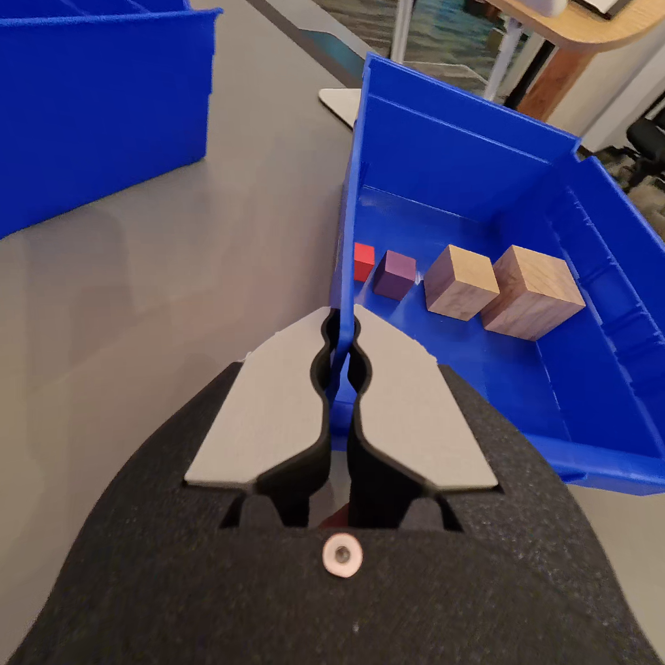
The distance from the bin near column 453, row 153 to the point at column 348, row 385 is 0.257 meters.
Out of the bin near column 453, row 153 and the point at column 347, row 508, the one further from the camera is the bin near column 453, row 153.
In the real scene, the point at column 500, row 502 and the point at column 27, row 193 are separated by 0.270 meters, point to point.
Seen from the camera, the point at column 348, row 385 lies at a depth of 0.191 meters.
The segment joining the point at column 493, row 160 and the point at column 347, row 508 has a length of 0.329 meters.
Depth-wise, of the point at column 500, row 502 and the point at column 27, row 193, the nearer is the point at column 500, row 502.
The actual distance between the point at column 160, row 454 and the point at column 257, row 448 is close to 0.020 meters.
In camera coordinates, the point at column 257, row 448 has a depth of 0.069 meters.
